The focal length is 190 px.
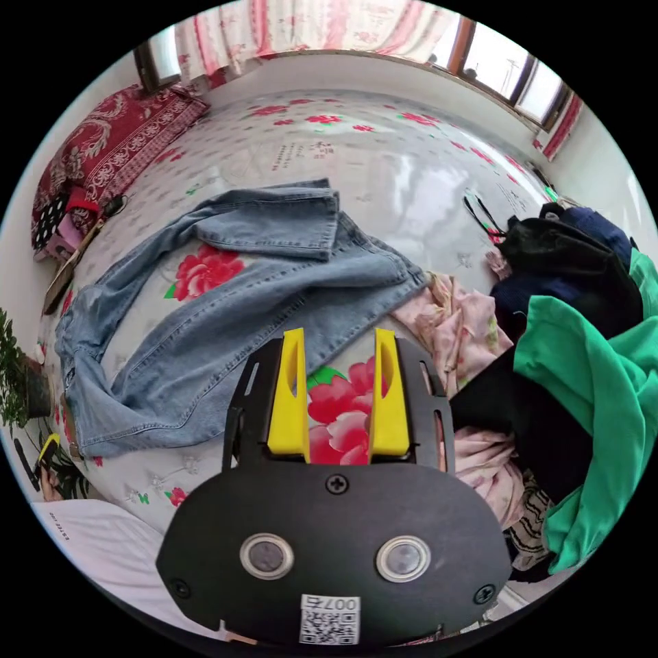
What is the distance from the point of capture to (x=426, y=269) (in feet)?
1.360

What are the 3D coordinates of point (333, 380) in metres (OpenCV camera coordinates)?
(0.014, 0.086, 0.362)

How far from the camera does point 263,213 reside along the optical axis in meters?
0.453

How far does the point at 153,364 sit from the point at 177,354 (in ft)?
0.302

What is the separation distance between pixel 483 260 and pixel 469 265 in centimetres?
7.6

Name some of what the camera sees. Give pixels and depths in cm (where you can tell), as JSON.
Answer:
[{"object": "quilted bed cover", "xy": [411, 164]}, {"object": "blue jeans", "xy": [226, 301], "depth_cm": 36.2}]

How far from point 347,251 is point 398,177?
1.352 feet

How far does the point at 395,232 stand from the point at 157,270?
0.699 meters

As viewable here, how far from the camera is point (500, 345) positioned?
31.2cm

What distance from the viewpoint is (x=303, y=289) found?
0.402 metres

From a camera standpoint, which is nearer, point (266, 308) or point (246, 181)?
point (266, 308)

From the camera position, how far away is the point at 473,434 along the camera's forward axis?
253 millimetres

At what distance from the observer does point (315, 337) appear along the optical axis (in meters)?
0.376

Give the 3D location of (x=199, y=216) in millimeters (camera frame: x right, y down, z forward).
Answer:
(-391, -364, 450)

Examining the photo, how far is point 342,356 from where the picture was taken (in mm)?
372

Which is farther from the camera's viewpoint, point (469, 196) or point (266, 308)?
point (469, 196)

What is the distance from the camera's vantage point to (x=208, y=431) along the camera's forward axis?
0.334 meters
